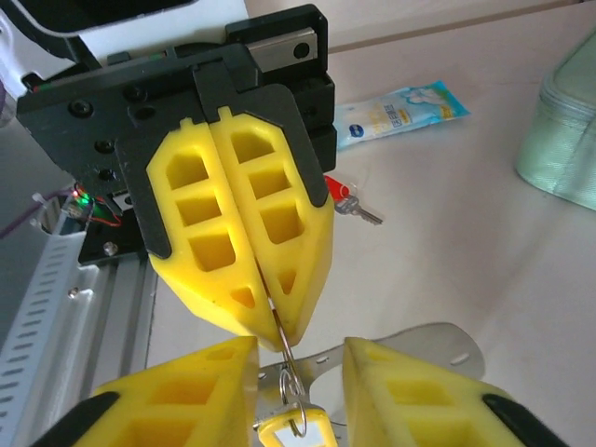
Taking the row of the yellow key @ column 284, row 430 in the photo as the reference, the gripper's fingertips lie above it.
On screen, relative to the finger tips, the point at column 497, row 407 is lower.
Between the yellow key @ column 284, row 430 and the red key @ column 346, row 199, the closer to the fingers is the yellow key.
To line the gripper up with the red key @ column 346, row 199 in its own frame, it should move 1.9 inches to the right and 2.9 inches down.
